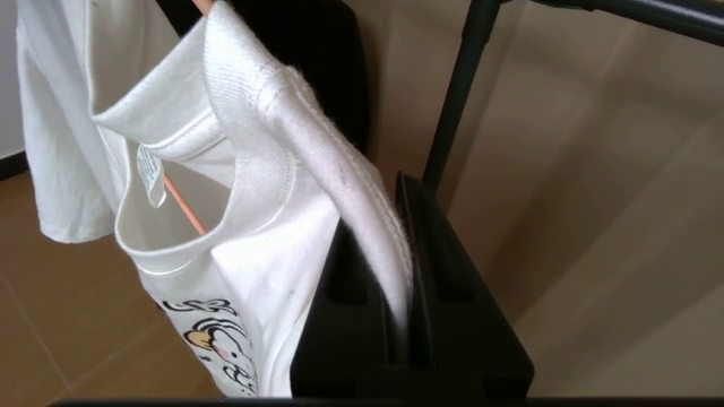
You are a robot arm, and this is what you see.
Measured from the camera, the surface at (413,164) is 832 millimeters away.
